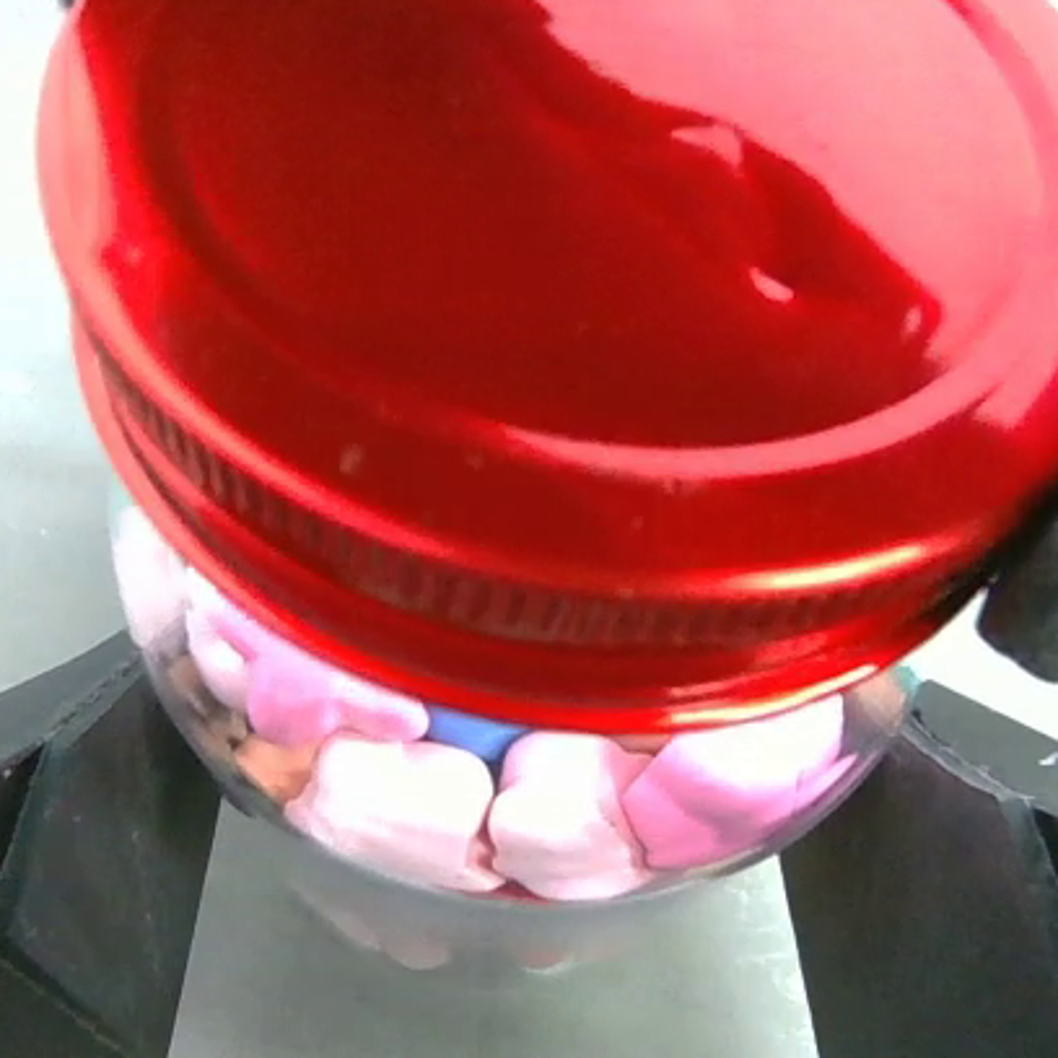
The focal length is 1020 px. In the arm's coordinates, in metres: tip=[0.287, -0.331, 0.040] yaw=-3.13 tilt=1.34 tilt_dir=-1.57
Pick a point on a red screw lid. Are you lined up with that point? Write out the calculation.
Red screw lid: pixel (595, 260)
Going straight down, the gripper lands at: (483, 596)
Offset right in the picture ~ 0.005 m
Offset up in the picture ~ -0.017 m, after correcting for the viewing angle (in raw pixels, the point is above the landing spot)
Picture right, in the arm's axes = (cos(yaw), sin(yaw)) = (cos(-3.13), sin(-3.13)) = (-1.000, -0.012)
Picture up, in the arm's axes = (-sin(yaw), cos(yaw)) = (0.012, -1.000)
Move = offset right * picture right + offset up * picture up = 0.005 * (-1.000, -0.012) + (-0.017) * (0.012, -1.000) = (-0.005, 0.017) m
Goal = tip + move = (0.287, -0.331) + (-0.005, 0.017) = (0.282, -0.314) m
Distance to move = sqrt((-0.005)**2 + 0.017**2) = 0.018 m
Lined up (within 0.02 m)? 0.018 < 0.02, so yes
